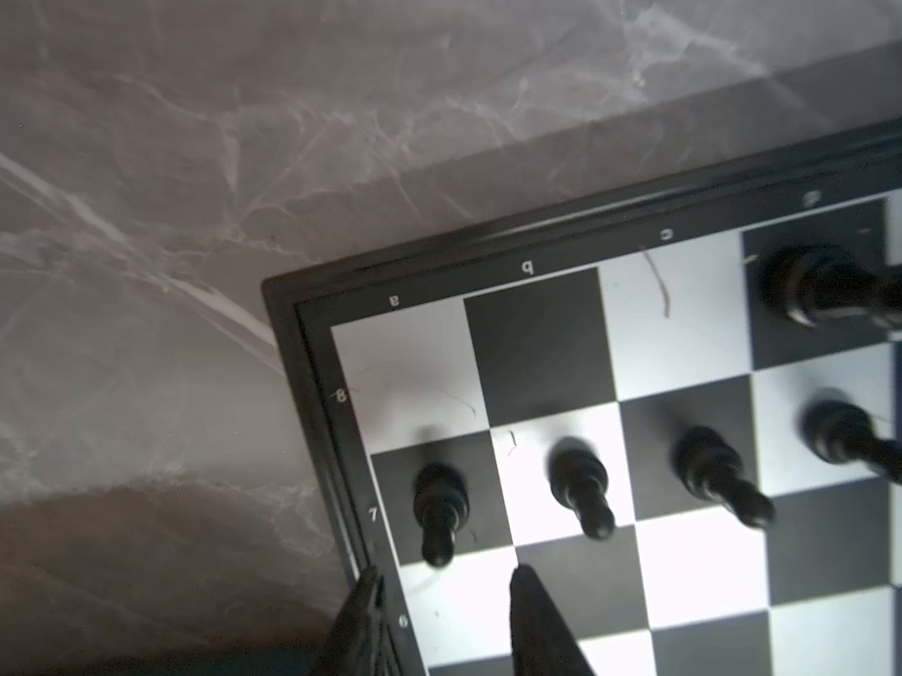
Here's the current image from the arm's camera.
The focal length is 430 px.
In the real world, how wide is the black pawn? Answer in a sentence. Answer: In reality, the black pawn is 0.6 in wide.
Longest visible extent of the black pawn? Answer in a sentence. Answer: Judging from the image, the black pawn is about 1.1 in long.
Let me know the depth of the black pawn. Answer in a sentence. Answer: Measured from the camera, the black pawn is 4.7 in away.
